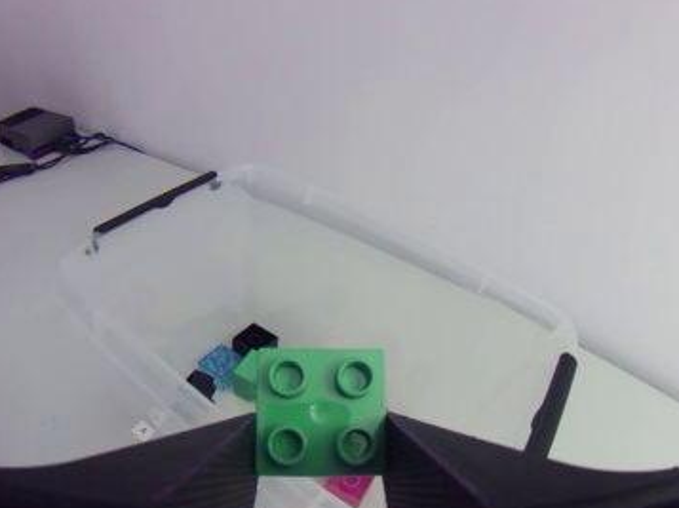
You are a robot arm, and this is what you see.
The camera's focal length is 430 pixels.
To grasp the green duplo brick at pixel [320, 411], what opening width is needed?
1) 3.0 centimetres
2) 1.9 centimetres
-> 1
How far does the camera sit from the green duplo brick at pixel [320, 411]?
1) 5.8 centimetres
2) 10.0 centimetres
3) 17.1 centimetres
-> 2
